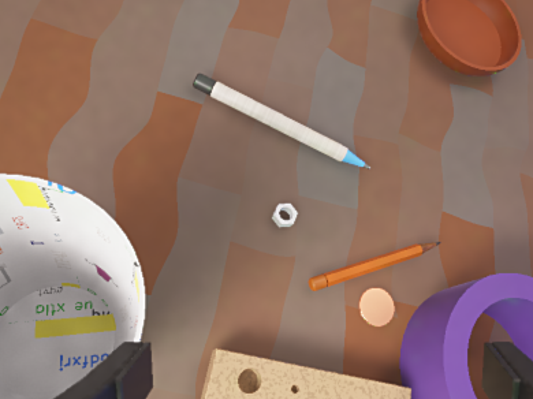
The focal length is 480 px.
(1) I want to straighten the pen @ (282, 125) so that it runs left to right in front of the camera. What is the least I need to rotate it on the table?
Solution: 23 deg
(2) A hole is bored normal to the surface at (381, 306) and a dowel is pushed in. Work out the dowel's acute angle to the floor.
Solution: 90 deg
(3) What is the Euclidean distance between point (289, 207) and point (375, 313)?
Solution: 3.3 inches
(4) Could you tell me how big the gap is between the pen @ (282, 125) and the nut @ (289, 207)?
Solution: 1.8 inches
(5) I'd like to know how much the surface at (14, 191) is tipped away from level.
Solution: 89 deg
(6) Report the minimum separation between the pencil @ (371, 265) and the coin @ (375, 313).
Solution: 0.4 inches
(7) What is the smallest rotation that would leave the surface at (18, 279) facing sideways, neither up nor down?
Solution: 11 deg
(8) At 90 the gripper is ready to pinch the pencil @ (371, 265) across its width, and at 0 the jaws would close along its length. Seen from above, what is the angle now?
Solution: 20 deg
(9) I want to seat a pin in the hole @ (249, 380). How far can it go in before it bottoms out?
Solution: 0.4 inches
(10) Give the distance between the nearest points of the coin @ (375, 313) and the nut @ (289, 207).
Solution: 2.4 inches
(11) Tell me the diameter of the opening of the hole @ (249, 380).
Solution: 0.5 inches
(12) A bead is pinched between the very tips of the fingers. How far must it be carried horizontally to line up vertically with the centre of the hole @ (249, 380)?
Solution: 0.5 inches
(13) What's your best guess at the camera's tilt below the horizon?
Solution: 66 deg
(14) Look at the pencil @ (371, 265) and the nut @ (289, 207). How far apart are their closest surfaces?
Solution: 1.4 inches
